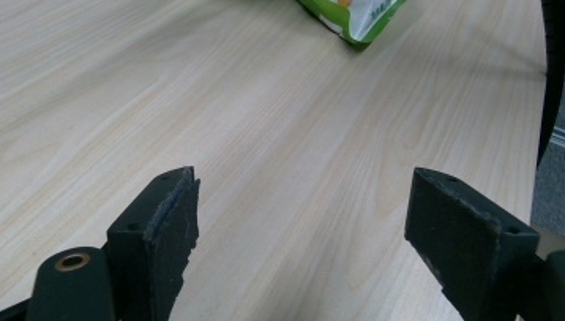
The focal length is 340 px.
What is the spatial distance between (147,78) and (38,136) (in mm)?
73

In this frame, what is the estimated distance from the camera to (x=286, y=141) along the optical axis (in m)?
0.20

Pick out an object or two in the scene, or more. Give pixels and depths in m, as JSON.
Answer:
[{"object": "snack bag", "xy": [352, 3], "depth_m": 0.240}]

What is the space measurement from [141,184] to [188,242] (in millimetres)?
97

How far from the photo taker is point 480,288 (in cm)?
7.3

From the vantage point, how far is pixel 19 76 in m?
0.21

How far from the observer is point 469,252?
77 mm

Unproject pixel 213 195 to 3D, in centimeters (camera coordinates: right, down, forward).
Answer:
(-3.5, 1.8, 17.4)

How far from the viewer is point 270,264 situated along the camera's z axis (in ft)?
0.50

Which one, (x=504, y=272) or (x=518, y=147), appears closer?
(x=504, y=272)

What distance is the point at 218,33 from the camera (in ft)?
0.85

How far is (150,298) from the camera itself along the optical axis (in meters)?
0.07

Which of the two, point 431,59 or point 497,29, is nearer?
point 431,59

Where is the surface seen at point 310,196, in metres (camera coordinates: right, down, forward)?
(0.014, 0.019, 0.178)

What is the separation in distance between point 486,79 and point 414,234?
202 mm

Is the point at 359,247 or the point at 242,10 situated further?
the point at 242,10

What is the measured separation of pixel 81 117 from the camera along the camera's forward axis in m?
0.20

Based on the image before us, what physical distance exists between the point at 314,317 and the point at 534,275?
92 millimetres
